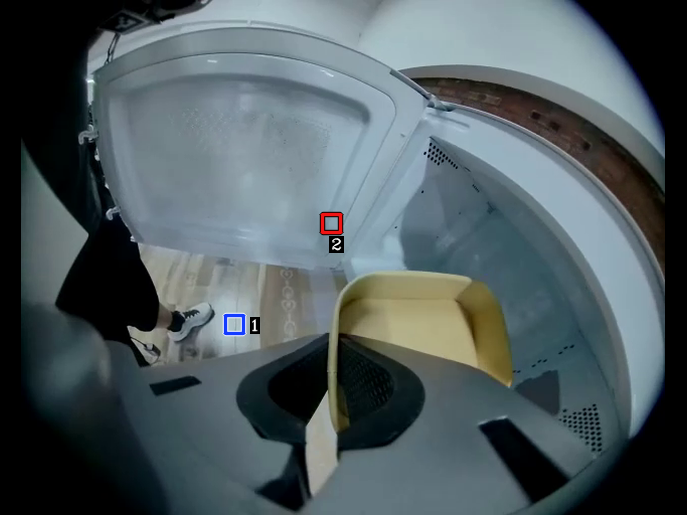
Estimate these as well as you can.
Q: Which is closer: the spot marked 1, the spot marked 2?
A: The spot marked 2
